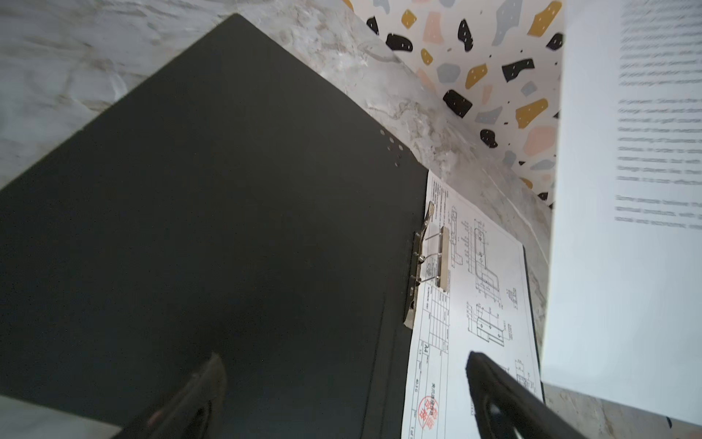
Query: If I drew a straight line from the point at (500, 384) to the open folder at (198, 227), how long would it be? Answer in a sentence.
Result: The segment joining the point at (500, 384) and the open folder at (198, 227) has a length of 17.3 centimetres.
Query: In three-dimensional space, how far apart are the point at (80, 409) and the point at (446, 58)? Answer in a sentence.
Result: From the point at (80, 409) to the point at (446, 58) it is 55.1 centimetres.
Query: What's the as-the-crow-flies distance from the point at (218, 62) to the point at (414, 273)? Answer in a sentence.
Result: The distance from the point at (218, 62) to the point at (414, 273) is 25.5 centimetres.
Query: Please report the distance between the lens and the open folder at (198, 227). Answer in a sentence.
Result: The distance from the camera to the open folder at (198, 227) comes out to 16.0 centimetres.
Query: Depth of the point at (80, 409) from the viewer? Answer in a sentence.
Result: Judging by eye, the point at (80, 409) is 10.9 centimetres from the camera.
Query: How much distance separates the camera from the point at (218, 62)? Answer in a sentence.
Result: In camera coordinates, the point at (218, 62) has a depth of 21.5 centimetres.
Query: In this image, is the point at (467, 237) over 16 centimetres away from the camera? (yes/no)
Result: Yes
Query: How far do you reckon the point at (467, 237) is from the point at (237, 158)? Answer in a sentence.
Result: Taking depth into account, the point at (467, 237) and the point at (237, 158) are 28.3 centimetres apart.
